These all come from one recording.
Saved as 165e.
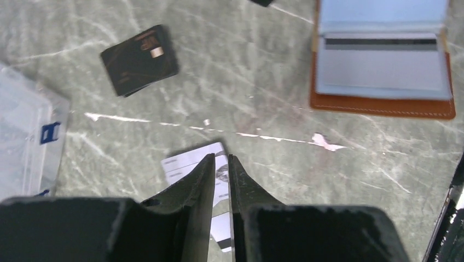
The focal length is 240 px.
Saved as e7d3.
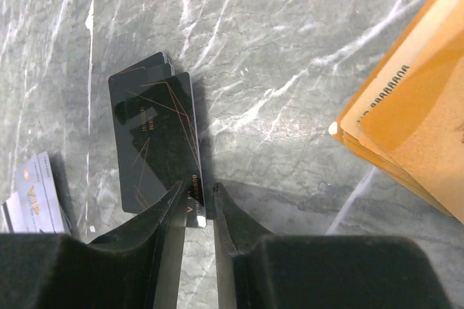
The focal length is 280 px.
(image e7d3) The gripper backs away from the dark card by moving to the right.
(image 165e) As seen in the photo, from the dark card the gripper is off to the right.
